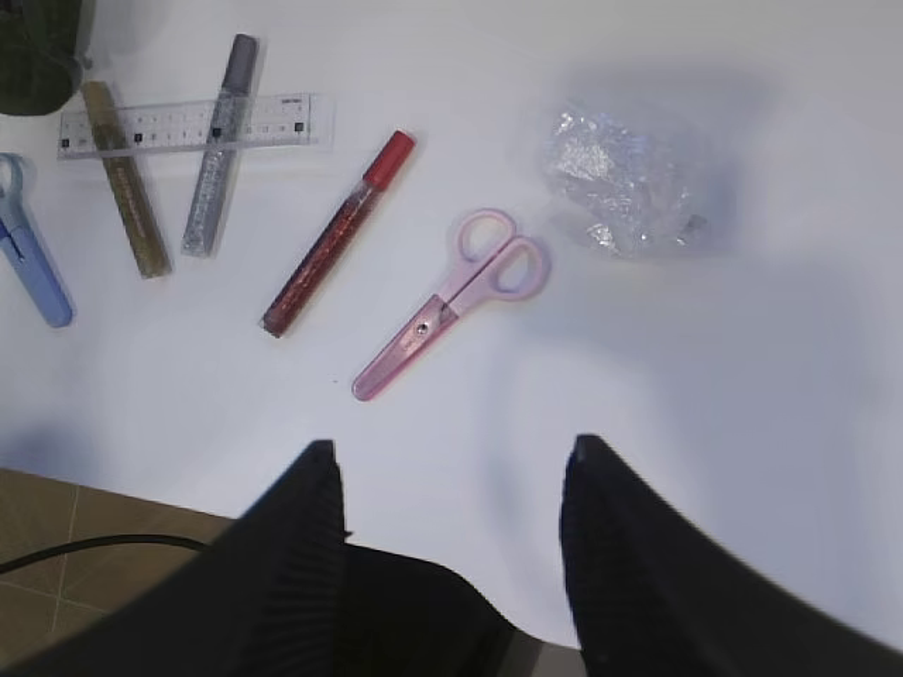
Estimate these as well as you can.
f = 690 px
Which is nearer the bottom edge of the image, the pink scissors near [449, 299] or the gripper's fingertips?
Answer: the gripper's fingertips
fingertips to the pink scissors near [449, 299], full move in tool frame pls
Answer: right 0.5 cm, down 7.0 cm, forward 23.0 cm
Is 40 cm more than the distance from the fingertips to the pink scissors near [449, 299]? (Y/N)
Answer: Y
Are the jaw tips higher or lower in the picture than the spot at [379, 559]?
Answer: higher
